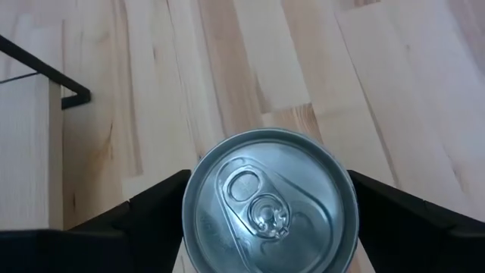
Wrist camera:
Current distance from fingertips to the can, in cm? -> 2.9
